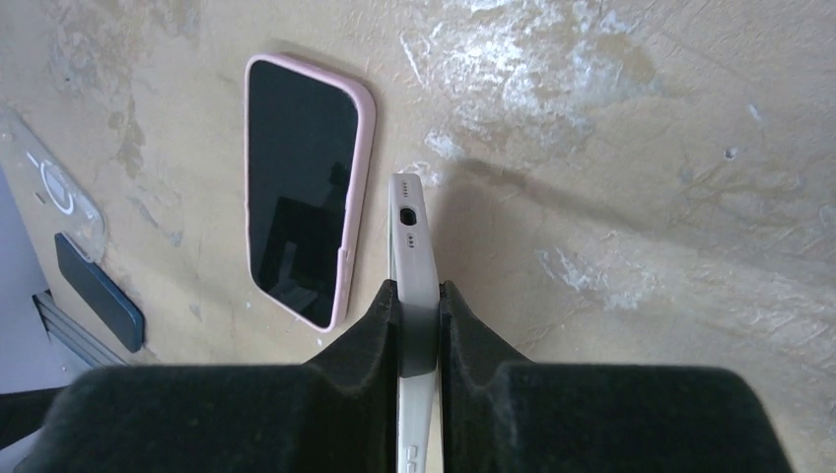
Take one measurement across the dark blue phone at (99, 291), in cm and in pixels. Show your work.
Actual size: about 14.9 cm
Edge pixels: (55, 241), (143, 341)
Apparent size = sqrt((143 - 55)^2 + (341 - 241)^2) = 133 px
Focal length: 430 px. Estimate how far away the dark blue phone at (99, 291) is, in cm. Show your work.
Depth = focal length * actual size / apparent size = 430 * 14.9 / 133 = 48.2 cm
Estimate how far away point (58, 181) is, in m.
0.415
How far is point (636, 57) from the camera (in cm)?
13.8
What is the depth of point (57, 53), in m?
0.323
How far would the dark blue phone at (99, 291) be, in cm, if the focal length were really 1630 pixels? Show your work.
Depth = focal length * actual size / apparent size = 1630 * 14.9 / 133 = 182.6 cm
